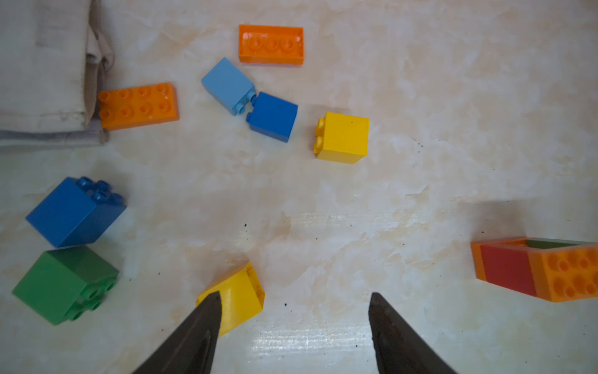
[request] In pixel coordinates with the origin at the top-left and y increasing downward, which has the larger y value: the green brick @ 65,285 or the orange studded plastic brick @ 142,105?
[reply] the green brick
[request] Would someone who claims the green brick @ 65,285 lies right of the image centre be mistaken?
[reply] yes
